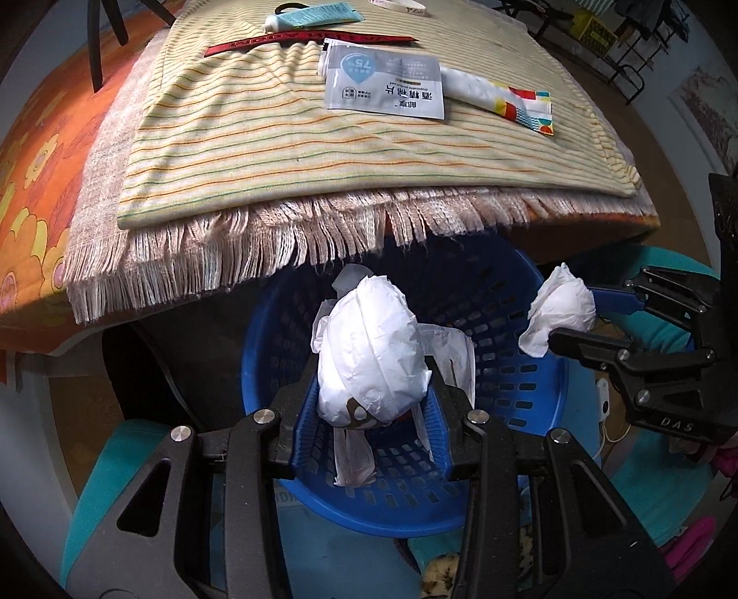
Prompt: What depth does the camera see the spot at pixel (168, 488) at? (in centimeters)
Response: It's about 4.3 centimeters away.

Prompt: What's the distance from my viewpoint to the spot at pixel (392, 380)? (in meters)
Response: About 0.093 meters.

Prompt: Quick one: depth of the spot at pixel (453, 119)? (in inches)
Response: Depth: 6.6 inches.

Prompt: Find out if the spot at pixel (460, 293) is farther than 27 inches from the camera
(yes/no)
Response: no

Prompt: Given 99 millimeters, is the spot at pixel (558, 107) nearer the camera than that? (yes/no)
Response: no

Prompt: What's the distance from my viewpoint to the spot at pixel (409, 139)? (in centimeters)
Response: Approximately 15.3 centimeters.

